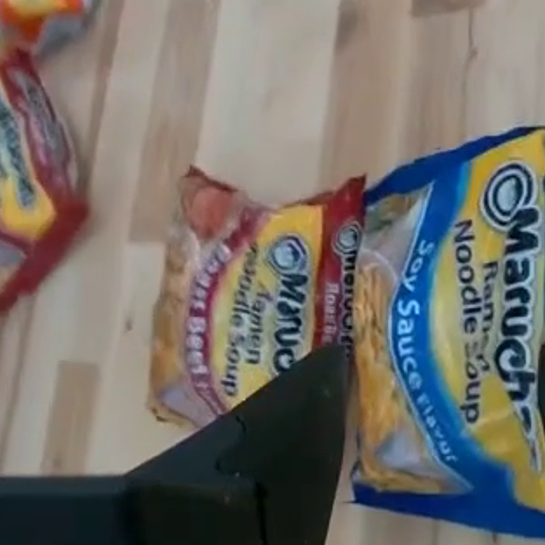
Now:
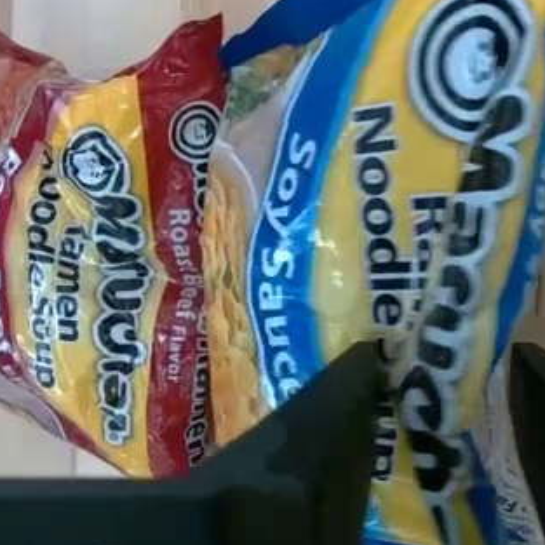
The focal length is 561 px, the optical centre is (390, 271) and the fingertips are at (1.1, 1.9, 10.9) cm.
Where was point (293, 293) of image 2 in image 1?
[419, 322]
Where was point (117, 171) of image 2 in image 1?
[302, 259]
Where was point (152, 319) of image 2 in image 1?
[305, 352]
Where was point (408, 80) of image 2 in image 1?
[479, 206]
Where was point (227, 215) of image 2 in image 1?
[373, 288]
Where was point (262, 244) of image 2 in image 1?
[399, 298]
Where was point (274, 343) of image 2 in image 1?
[403, 353]
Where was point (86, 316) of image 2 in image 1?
[266, 348]
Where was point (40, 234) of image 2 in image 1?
[243, 295]
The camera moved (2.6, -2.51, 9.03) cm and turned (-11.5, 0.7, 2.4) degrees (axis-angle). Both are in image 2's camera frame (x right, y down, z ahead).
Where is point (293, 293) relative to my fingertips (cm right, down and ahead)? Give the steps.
Same point in image 1: (419, 322)
Lens distortion: small
Without the rotation = (419, 322) rotated by (11.5, -0.7, -2.4) degrees = (412, 208)
Disparity in x = 412 - 293 = 119 px
Pixels from centre = 412 - 390 = 22 px
Depth = (focal length * move right - pixels from centre * move ahead) / disparity = (561 * 2.6 - 22 * 9.03) / 119 = (1458.6 - 198.66) / 119 = 1259.94 / 119 = 10.6 cm
Right of the camera = (x - centre x) * depth / focal length = (293 - 390) * 10.6 / 561 = -1.8 cm
Down from the camera = (y - centre y) * depth / focal length = (293 - 271) * 10.6 / 561 = 0.4 cm
From the fingertips = (right, down, depth) - fingertips = (-1.8, 0.4, 10.6) - (1.1, 1.9, 10.9) = (-2.9, -1.5, -0.3) cm
Between the fingers? maybe
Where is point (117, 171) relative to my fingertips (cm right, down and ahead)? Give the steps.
Same point in image 1: (302, 259)
Lens distortion: small
Without the rotation = (302, 259) rotated by (11.5, -0.7, -2.4) degrees = (290, 148)
Disparity in x = 290 - 117 = 173 px
Pixels from centre = 290 - 390 = -100 px
Depth = (focal length * move right - pixels from centre * move ahead) / disparity = (561 * 2.6 - (-100) * 9.03) / 173 = (1458.6 - (-903)) / 173 = 2361.6 / 173 = 13.7 cm
Right of the camera = (x - centre x) * depth / focal length = (117 - 390) * 13.7 / 561 = -6.7 cm
Down from the camera = (y - centre y) * depth / focal length = (171 - 271) * 13.7 / 561 = -2.4 cm
From the fingertips = (right, down, depth) - fingertips = (-6.7, -2.4, 13.7) - (1.1, 1.9, 10.9) = (-7.8, -4.3, 2.8) cm
Between the fingers? no
